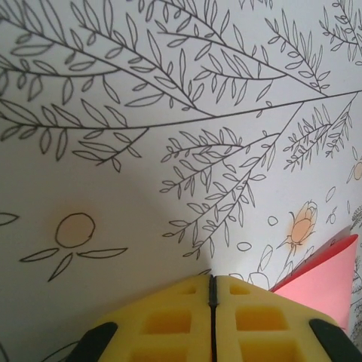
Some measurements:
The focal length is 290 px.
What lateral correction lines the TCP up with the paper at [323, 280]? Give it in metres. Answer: Looks like 0.055 metres to the right.
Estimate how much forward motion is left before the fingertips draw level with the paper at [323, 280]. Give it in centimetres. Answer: About 3.7 centimetres along the axis.
